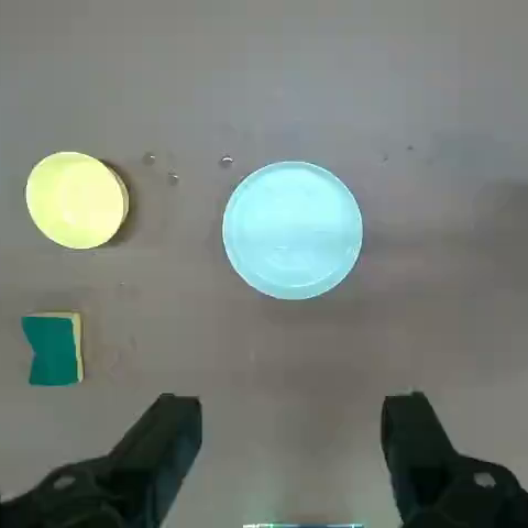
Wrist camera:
**Is the sponge's width under 38 millimetres?
[A] Yes
[B] No**
B

**If you measured straight from the plate at (293, 230) to the sponge at (53, 348) with a ruler, what would you get?
[A] 905 millimetres
[B] 372 millimetres
[C] 1413 millimetres
[D] 580 millimetres**
B

